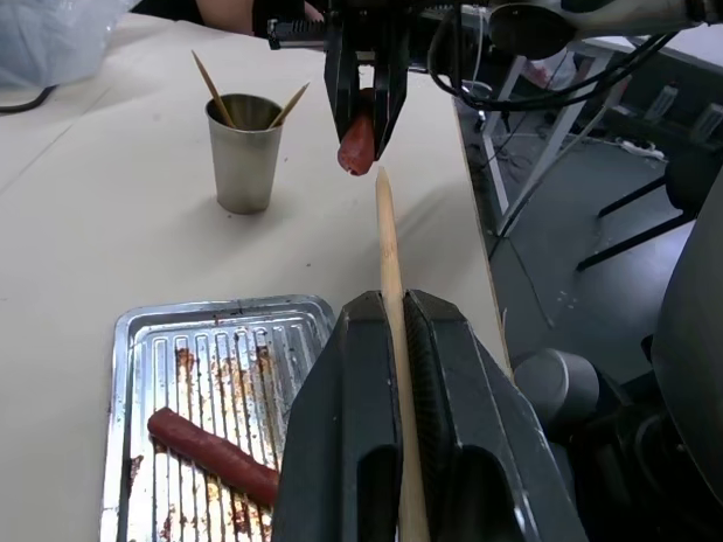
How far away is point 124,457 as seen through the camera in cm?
22.9

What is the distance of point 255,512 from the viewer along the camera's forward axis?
22.3 cm

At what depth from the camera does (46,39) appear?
43.9cm

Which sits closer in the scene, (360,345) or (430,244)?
(360,345)

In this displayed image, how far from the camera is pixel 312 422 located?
0.064 metres

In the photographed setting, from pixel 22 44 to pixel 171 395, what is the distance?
1.300ft

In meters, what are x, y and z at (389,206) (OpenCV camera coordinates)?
(0.009, -0.020, 0.147)

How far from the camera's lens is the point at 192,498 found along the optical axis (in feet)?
0.727

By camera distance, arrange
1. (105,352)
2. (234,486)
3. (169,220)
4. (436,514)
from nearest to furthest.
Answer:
(436,514)
(234,486)
(105,352)
(169,220)

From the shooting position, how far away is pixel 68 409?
0.801 feet

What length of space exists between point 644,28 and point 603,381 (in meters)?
0.346

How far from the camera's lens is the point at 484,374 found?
0.222 ft

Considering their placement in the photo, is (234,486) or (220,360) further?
(220,360)

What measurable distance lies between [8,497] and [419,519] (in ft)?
0.771

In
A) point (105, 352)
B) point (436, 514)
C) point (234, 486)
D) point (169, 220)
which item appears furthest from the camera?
point (169, 220)

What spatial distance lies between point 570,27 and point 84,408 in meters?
0.394

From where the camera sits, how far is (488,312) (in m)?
0.352

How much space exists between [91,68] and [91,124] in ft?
0.329

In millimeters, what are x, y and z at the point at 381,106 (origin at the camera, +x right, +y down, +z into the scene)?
(10, -82, 232)

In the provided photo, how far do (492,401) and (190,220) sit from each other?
358 millimetres

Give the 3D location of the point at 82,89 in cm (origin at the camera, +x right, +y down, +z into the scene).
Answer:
(-30.6, -19.9, 50.3)

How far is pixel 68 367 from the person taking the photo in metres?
0.262

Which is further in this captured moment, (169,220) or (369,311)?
(169,220)
